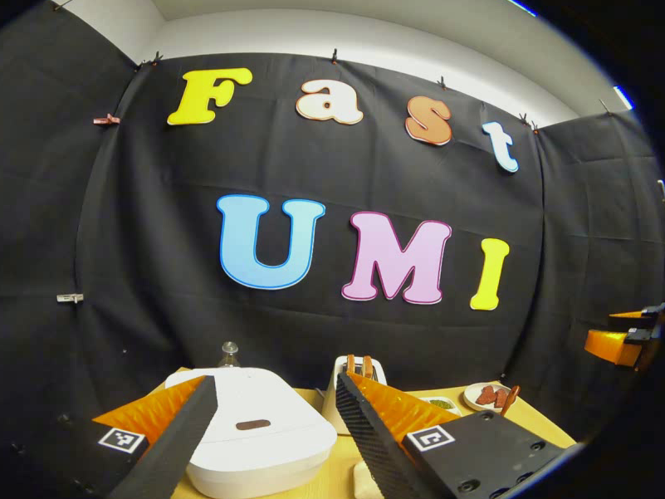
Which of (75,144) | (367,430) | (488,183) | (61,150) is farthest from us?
(488,183)

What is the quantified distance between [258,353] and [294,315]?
0.180 metres

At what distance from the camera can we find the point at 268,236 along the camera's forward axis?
30.00 inches

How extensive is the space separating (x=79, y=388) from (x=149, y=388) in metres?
0.297

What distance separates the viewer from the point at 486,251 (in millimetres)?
831

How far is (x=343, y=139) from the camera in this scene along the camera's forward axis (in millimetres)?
810

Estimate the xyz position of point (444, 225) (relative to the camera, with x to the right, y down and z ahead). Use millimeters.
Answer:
(383, -92, 842)

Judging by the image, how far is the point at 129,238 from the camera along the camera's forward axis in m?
0.672

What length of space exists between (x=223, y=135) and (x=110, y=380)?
1094mm

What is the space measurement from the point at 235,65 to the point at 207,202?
2.186 ft

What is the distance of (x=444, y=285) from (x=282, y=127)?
77.9 centimetres

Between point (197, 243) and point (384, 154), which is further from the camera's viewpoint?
point (384, 154)

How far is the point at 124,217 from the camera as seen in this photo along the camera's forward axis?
668 millimetres

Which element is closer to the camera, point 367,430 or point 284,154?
point 367,430

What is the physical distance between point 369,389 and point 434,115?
1.074m

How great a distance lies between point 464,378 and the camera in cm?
82.0

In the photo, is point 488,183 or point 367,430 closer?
point 367,430

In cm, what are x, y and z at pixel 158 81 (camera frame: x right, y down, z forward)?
(-64.2, -80.6, 70.4)

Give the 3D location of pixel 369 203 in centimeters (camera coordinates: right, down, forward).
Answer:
(12.0, -16.3, 81.5)

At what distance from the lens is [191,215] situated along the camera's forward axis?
0.725 m

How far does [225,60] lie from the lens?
74.9cm

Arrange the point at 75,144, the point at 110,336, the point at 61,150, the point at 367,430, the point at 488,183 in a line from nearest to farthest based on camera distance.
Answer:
the point at 367,430 → the point at 61,150 → the point at 75,144 → the point at 110,336 → the point at 488,183

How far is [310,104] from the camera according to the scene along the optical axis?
2.615ft
